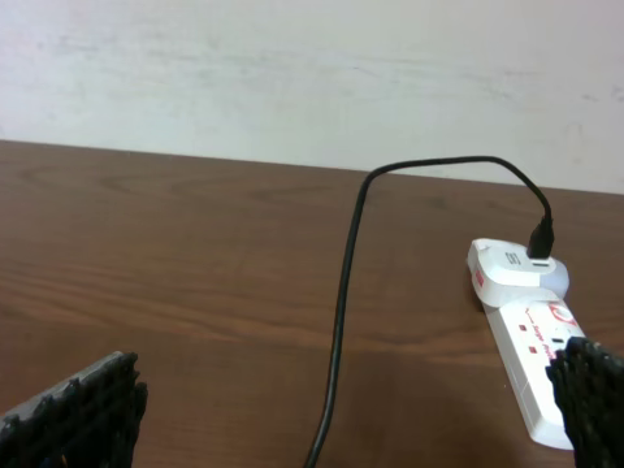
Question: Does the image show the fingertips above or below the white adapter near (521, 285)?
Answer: Below

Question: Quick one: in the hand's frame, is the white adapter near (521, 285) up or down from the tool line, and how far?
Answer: 0.099 metres down

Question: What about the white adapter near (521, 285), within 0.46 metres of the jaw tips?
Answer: Yes

